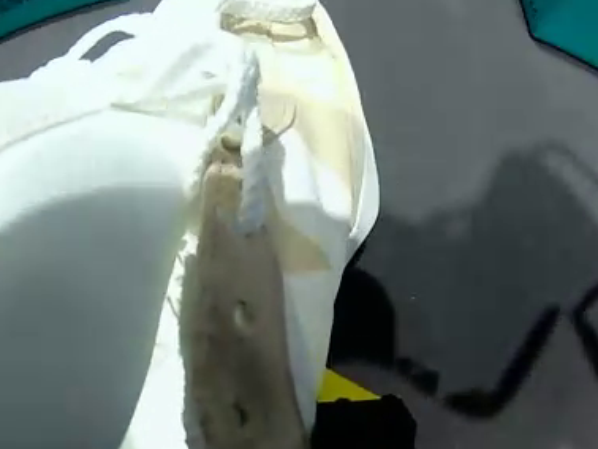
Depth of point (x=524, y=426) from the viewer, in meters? 0.177 meters
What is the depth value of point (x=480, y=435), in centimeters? 18.0 centimeters
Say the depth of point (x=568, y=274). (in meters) 0.192 meters
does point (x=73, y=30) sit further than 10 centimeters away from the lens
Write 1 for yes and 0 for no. 1
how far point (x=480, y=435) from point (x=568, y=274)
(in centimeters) 13.8 centimeters
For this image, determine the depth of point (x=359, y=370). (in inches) 7.8 inches
